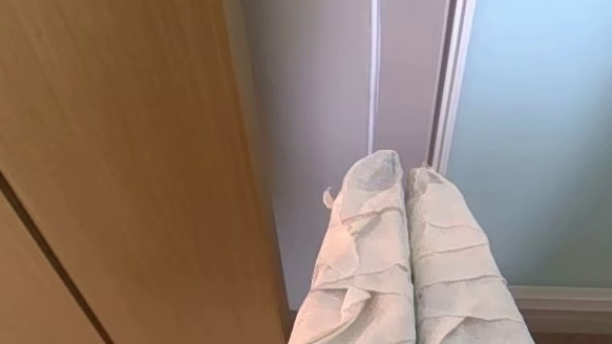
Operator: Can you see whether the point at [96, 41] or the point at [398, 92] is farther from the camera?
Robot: the point at [398, 92]
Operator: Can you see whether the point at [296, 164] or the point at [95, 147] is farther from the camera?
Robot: the point at [296, 164]
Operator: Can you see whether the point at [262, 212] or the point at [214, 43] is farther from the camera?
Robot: the point at [262, 212]
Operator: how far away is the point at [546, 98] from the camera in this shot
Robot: ~545 mm
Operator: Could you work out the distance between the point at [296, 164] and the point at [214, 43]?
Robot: ~260 mm
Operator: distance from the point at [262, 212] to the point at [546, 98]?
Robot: ~262 mm
